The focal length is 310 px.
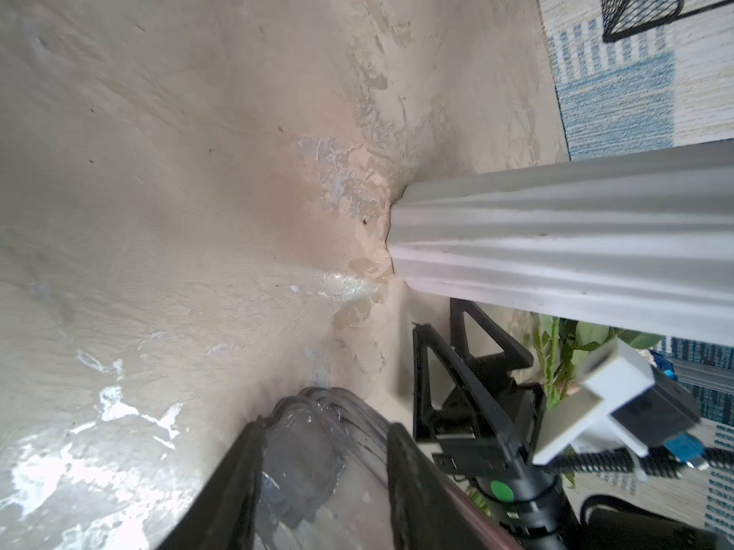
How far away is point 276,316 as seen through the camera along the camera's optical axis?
0.578 ft

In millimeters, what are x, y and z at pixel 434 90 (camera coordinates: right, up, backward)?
(53, 141, -258)

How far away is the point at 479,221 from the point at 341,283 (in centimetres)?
9.2

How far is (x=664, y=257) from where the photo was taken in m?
0.143

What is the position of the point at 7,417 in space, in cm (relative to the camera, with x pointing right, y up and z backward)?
(-13.4, -5.0, -9.9)

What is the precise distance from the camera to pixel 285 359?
0.601 ft

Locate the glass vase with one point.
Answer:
[317,457]

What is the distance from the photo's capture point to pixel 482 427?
8.40 inches

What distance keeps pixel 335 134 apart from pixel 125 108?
11.2cm

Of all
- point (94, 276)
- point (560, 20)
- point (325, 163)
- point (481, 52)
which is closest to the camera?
point (94, 276)

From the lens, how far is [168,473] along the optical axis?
0.467 feet

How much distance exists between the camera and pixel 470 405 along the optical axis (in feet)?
0.712

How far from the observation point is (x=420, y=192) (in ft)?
0.744

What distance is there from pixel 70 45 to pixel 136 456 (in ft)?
0.536

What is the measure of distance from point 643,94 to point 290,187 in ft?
1.650

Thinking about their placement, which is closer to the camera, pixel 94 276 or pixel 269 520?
pixel 94 276

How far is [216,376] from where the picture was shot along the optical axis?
0.154 meters

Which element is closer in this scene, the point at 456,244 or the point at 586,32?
the point at 456,244
